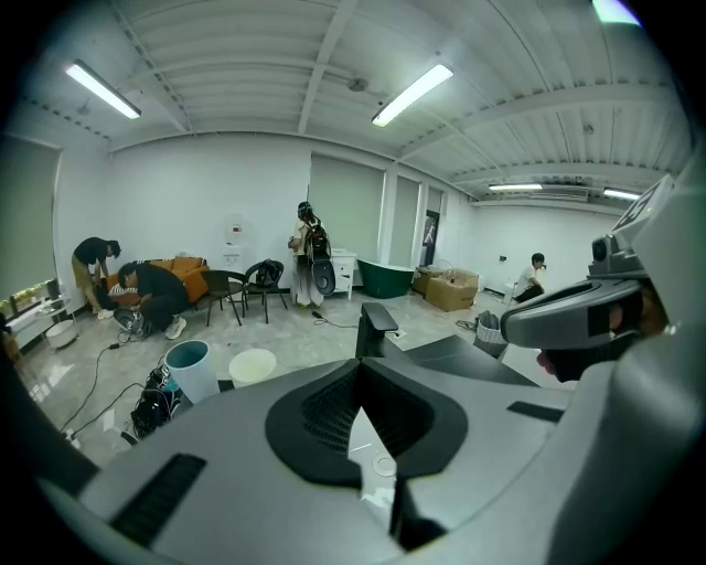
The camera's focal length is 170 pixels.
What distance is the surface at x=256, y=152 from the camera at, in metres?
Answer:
1.919 m.
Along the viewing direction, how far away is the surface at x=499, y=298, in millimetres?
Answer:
3378 mm.
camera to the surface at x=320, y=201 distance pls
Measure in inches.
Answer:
103.9 in.
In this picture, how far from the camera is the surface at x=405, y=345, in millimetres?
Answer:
1658 mm.
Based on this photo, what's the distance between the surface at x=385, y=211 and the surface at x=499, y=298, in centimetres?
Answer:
349.5 cm.
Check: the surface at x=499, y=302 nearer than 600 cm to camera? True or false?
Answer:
True.
